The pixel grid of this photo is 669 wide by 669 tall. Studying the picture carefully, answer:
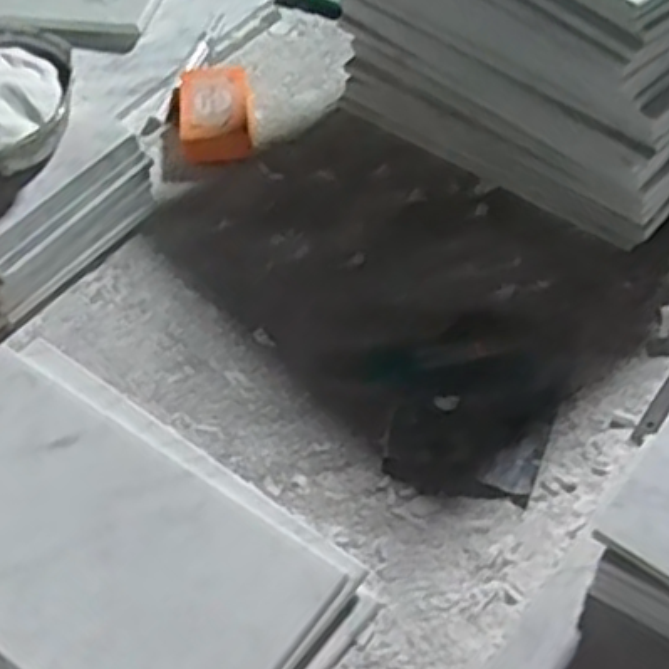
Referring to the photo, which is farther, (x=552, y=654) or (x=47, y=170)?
(x=47, y=170)

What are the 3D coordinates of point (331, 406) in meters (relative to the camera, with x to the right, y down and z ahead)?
(-0.001, 0.051, 0.703)

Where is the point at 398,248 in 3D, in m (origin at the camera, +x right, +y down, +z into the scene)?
(0.052, -0.068, 0.789)

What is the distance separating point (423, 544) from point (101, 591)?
7.77 inches

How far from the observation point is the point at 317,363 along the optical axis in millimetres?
730

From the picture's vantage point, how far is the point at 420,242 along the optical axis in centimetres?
79.3

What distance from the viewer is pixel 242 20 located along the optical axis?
98.8 cm

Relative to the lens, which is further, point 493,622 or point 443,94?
point 443,94

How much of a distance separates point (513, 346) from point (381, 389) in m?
0.103

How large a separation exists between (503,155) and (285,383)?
0.865ft

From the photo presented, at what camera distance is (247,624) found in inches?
23.36

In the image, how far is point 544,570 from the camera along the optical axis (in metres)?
0.606

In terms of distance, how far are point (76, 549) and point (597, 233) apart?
45.5 cm

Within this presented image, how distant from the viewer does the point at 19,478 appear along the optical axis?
633mm

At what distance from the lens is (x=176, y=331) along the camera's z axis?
0.760 metres

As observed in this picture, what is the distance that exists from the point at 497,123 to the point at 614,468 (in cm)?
29.6

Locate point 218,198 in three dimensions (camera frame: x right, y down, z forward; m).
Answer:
(-0.095, -0.114, 0.845)

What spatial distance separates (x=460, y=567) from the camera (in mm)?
617

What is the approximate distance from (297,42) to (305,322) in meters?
0.347

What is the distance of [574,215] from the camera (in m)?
0.783

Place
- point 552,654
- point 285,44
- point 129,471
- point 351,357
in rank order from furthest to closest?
1. point 285,44
2. point 351,357
3. point 129,471
4. point 552,654

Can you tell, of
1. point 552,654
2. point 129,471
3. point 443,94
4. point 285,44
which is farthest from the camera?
point 285,44

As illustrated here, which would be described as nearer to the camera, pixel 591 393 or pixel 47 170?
pixel 591 393
